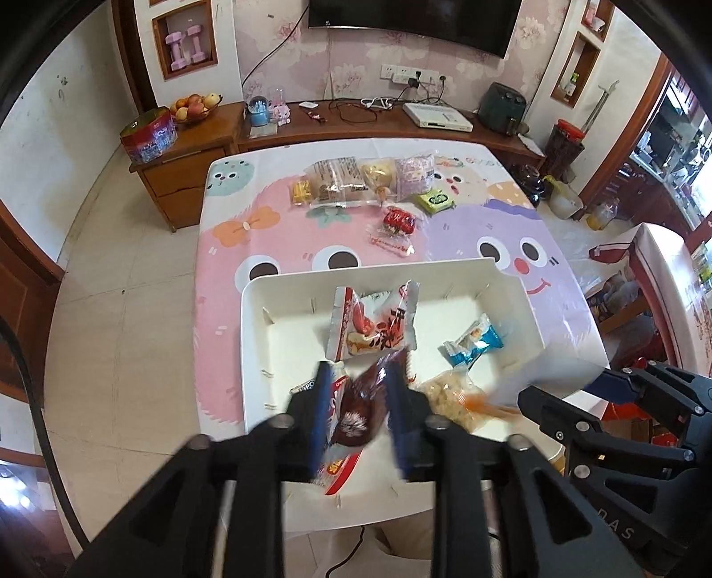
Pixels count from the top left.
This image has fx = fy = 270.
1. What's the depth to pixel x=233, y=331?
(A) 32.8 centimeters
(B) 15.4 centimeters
A
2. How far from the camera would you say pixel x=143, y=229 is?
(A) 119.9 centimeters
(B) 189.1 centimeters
A
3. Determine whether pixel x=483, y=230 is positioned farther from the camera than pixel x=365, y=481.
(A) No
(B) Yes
B
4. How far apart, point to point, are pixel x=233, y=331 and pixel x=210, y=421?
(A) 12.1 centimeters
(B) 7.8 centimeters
A
